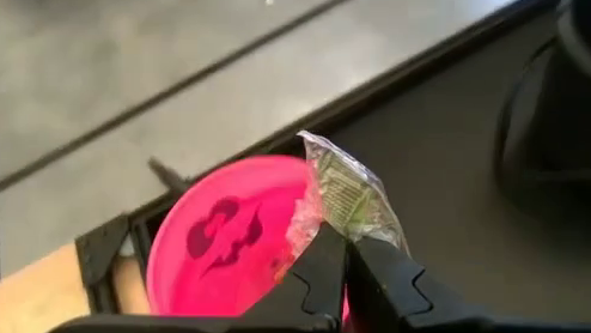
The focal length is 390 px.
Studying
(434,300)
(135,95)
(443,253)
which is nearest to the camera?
(434,300)

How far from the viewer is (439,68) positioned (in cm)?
46.0

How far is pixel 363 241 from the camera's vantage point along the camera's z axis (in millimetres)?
91

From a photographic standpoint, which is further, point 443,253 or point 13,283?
point 13,283

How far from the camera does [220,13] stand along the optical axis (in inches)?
80.93

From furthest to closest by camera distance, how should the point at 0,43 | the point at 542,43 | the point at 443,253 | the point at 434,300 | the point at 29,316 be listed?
the point at 0,43
the point at 542,43
the point at 29,316
the point at 443,253
the point at 434,300

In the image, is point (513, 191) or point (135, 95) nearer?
point (513, 191)

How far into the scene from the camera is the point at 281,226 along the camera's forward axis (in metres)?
0.34

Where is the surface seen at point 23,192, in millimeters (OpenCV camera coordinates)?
(-1177, 112, 1660)

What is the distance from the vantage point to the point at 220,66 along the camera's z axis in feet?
5.99

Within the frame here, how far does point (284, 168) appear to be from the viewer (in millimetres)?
292

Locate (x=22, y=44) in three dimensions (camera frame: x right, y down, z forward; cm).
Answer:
(-162.6, -72.2, 230.5)

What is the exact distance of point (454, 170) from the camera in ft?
1.27

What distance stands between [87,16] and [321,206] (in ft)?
8.87

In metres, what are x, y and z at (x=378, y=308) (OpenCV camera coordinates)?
(0.014, 0.024, 0.065)

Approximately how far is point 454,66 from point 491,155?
0.13 metres

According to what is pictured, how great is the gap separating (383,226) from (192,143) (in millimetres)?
1575

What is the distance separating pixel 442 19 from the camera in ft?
5.55

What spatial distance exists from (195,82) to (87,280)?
5.025ft

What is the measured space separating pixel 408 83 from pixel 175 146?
1324 mm

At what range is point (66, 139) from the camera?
1.78m

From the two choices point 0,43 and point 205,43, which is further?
point 0,43

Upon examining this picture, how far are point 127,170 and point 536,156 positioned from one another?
5.059ft
